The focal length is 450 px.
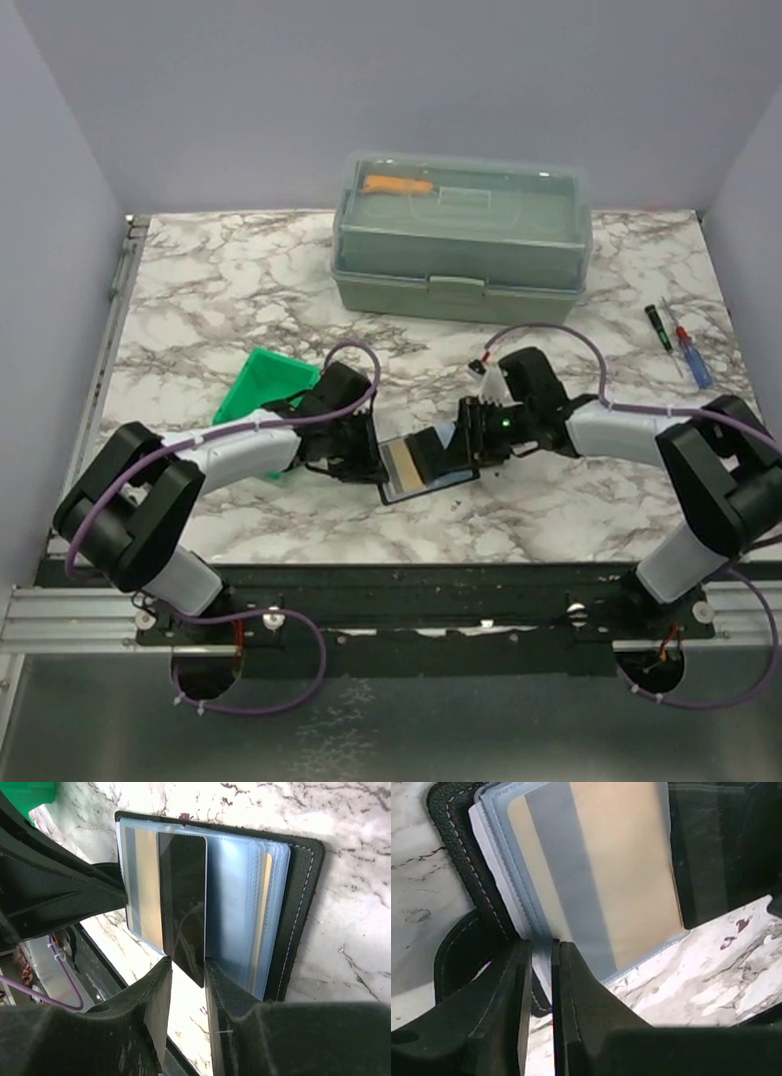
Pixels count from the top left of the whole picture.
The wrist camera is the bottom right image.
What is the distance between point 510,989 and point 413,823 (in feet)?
0.158

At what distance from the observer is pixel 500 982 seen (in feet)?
0.338

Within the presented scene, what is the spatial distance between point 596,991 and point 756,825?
0.103 m

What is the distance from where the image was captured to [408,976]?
13.8 cm

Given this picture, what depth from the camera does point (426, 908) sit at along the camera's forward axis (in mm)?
127

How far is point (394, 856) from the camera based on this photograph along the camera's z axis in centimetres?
11.2

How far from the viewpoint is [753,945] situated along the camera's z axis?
247 millimetres

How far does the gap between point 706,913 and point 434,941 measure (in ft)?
0.342

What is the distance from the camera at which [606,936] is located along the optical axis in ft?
0.532

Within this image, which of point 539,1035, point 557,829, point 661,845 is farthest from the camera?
point 539,1035

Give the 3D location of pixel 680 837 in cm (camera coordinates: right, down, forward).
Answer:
(3.1, -3.1, 15.1)

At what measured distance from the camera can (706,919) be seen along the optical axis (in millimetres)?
183

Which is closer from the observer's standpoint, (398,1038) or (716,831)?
(398,1038)

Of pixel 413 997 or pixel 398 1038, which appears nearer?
pixel 398 1038

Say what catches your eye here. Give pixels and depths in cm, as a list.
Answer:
- yellowish credit card (615, 853): 14.2 cm

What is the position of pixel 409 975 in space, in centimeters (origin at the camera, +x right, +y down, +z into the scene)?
(-5.5, 1.4, 13.8)

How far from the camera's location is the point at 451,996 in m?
0.094

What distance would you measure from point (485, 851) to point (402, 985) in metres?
0.052
